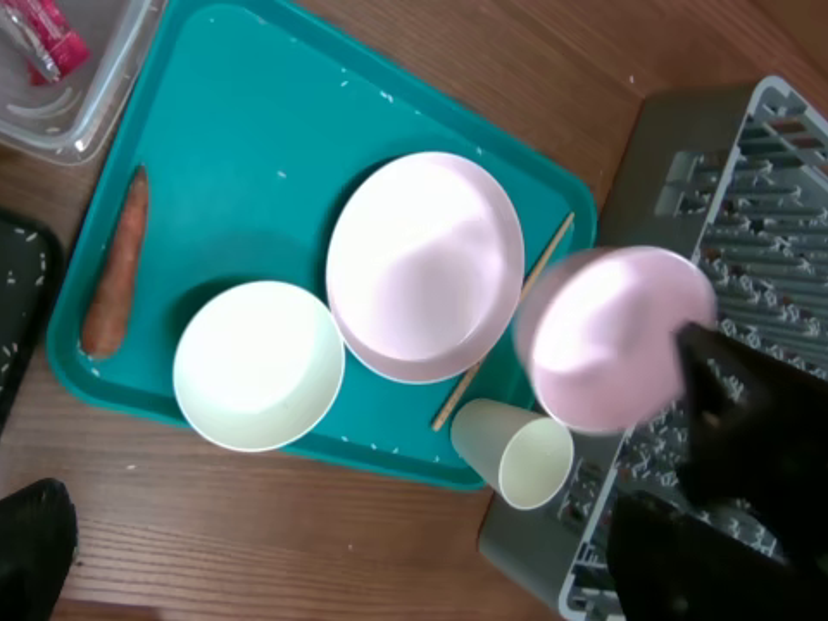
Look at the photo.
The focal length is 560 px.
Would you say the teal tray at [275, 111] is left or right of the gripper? Left.
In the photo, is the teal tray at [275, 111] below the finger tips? No.
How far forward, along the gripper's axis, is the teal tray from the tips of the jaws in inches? 13.8 inches.
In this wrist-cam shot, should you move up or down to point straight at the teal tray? Up.
